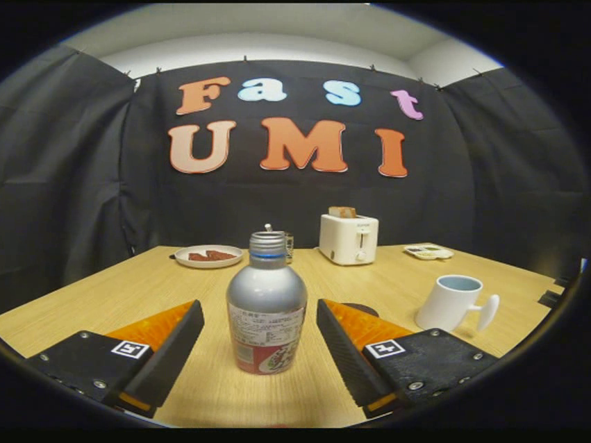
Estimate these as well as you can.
From where the picture was taken, the white toaster at x=348, y=238 is about 57.9 centimeters away.
The spot at pixel x=274, y=298 has a depth from the camera of 16.0 centimeters.
Relative to the camera, the wooden table at x=96, y=299 sits at a depth of 26.3 centimeters.
The range from the camera to the silver bottle at x=267, y=304 is 15.8 centimeters.
Measured in 3D, the distance from the white toaster at x=348, y=238 to the wooden table at x=96, y=299 is 58.5 centimeters.
The spot at pixel x=162, y=229 is at a depth of 81.8 centimeters.
